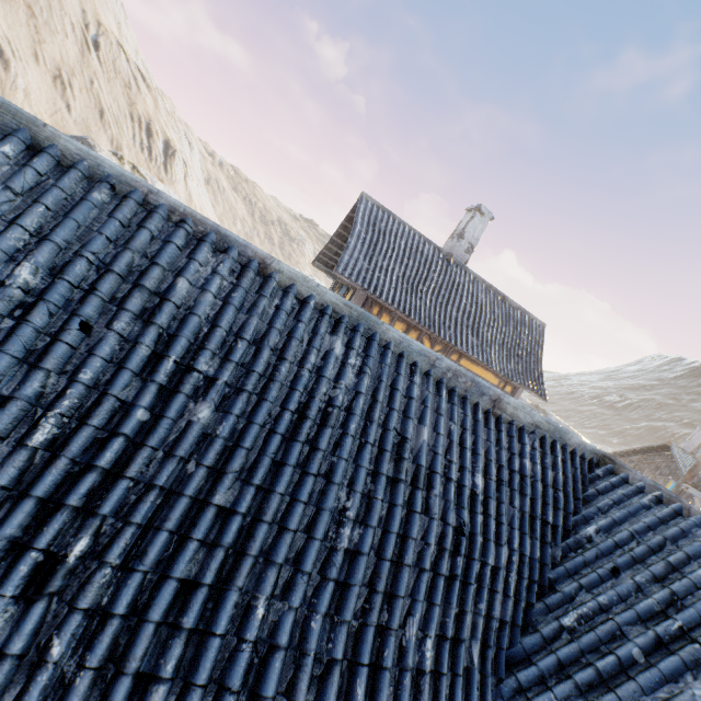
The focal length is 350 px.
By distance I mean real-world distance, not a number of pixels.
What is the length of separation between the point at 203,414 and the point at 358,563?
5.29ft

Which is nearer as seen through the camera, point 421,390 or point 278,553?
point 278,553

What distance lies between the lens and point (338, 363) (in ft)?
10.3

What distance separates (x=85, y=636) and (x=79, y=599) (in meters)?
0.19

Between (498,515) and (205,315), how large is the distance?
131 inches

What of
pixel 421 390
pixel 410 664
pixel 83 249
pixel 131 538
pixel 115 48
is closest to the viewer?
pixel 131 538

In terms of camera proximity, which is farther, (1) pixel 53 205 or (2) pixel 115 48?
(2) pixel 115 48

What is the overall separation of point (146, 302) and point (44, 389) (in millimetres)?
789

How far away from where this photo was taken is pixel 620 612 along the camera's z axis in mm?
3160

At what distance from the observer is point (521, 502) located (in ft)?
12.3

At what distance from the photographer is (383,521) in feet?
9.47

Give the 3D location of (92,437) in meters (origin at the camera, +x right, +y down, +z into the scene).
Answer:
(-1.56, 0.53, 2.12)

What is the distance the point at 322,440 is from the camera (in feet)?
9.19

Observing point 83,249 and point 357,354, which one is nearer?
point 83,249

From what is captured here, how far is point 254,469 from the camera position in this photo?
253 centimetres

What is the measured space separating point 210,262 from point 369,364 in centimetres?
160

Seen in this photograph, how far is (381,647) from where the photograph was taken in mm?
2578

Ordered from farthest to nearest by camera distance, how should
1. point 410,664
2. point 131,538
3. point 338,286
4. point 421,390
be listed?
point 338,286, point 421,390, point 410,664, point 131,538

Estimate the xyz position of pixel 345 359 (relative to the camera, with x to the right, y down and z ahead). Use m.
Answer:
(-0.04, 0.08, 3.15)

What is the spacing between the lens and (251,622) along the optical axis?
2.21 meters

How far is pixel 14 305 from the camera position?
2.11 m

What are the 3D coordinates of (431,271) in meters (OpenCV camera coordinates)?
(3.04, -3.00, 13.25)

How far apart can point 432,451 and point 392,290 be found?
8.91 meters
